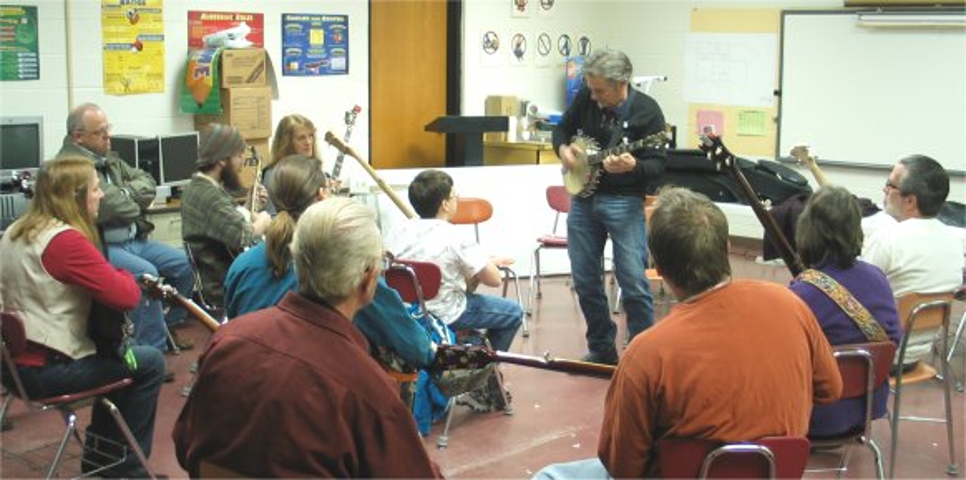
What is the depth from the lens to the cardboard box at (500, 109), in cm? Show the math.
Opposite edges: (502, 94), (502, 140)
True span parallel to the image plane: about 34.7 cm
Apparent span = 140 - 94 = 46 px
Focal length: about 1110 px
Depth = focal length * true span / apparent span = 1110 * 34.7 / 46 = 837.3 cm
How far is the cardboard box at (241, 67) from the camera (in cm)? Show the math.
Opposite edges: (220, 67), (267, 67)
True span parallel to the image plane: about 27.8 cm
Apparent span = 267 - 220 = 47 px
Depth = focal length * true span / apparent span = 1110 * 27.8 / 47 = 656.6 cm
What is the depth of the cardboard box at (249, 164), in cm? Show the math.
Opposite edges: (255, 139), (248, 188)
True span parallel to the image plane: about 29.1 cm
Apparent span = sqrt((255 - 248)^2 + (188 - 139)^2) = 49 px
Depth = focal length * true span / apparent span = 1110 * 29.1 / 49 = 659.2 cm
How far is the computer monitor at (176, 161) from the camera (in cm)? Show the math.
Opposite edges: (178, 134), (178, 181)
True span parallel to the image plane: about 25.8 cm
Apparent span = 181 - 134 = 47 px
Depth = focal length * true span / apparent span = 1110 * 25.8 / 47 = 609.3 cm
